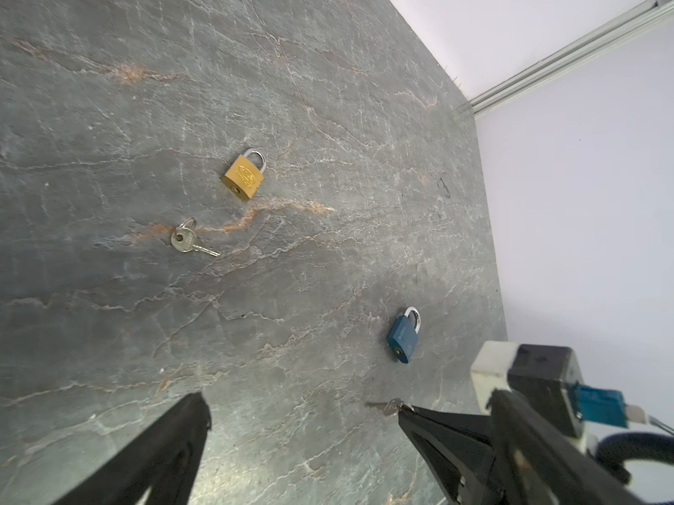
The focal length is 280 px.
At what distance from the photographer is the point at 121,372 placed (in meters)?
0.160

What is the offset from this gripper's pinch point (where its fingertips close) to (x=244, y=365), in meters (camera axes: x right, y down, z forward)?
(-0.068, 0.026, 0.112)

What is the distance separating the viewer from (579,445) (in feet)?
0.444

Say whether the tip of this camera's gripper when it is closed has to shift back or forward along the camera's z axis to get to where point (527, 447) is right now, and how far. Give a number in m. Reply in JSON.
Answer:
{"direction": "back", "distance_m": 0.018}

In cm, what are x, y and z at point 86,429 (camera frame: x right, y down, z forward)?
(-12.6, 8.3, 14.7)

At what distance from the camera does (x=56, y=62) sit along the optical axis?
0.536 ft

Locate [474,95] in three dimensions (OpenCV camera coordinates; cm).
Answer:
(37.3, -39.7, 75.7)

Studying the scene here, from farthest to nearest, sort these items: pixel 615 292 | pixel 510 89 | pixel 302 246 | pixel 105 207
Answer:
pixel 510 89 > pixel 615 292 > pixel 302 246 > pixel 105 207

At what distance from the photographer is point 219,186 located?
0.218 meters

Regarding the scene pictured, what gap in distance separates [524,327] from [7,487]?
0.729 meters

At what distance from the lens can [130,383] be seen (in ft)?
0.531

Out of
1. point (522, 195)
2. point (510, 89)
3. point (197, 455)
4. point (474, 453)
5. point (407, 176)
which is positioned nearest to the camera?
point (197, 455)

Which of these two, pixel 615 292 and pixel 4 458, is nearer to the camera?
pixel 4 458

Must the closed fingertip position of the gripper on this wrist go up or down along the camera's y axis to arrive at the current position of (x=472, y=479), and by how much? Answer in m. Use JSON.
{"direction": "down", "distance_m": 0.084}

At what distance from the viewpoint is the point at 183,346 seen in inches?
7.20

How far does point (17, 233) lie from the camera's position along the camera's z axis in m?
0.143

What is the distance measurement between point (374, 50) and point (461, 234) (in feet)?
1.064

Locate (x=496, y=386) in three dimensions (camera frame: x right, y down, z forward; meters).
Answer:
(0.084, 0.066, 0.150)

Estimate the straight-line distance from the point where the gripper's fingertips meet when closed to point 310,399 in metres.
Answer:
0.161

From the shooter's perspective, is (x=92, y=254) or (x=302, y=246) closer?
(x=92, y=254)

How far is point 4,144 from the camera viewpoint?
0.474 feet

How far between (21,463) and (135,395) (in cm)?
4.4

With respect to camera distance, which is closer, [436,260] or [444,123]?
[436,260]

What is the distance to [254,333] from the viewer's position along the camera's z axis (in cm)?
21.6

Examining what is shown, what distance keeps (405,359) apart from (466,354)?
18.9 centimetres

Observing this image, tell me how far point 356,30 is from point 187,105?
29.8 centimetres

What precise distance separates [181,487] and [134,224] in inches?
5.69
